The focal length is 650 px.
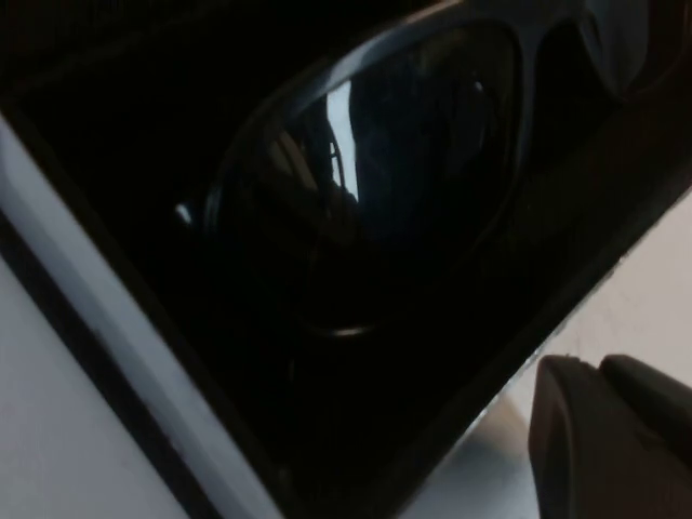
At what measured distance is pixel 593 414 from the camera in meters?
0.083

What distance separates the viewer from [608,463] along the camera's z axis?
0.222 ft

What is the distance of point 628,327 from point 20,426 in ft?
0.371

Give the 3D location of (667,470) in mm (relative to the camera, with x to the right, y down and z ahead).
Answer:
(32, 20, 65)

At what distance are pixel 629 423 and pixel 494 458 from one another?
0.154ft

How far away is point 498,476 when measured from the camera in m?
0.123

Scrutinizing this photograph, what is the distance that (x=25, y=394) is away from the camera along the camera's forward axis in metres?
0.093

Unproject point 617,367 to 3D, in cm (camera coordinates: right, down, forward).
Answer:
(4.4, 1.6, 10.4)

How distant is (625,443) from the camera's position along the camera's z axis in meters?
0.074

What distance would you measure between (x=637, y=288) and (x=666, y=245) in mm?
13

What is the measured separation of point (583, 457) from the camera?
0.227ft

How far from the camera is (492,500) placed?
0.399 ft

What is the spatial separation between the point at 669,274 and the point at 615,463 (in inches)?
3.40

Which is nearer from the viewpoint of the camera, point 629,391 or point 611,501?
point 611,501

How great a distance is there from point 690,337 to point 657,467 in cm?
8.3

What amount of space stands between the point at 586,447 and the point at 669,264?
3.29 inches

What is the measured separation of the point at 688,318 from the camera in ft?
0.455

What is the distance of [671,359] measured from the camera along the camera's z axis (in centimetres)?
13.6

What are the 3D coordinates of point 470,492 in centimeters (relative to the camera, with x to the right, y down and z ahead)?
(2.4, 4.1, 12.0)
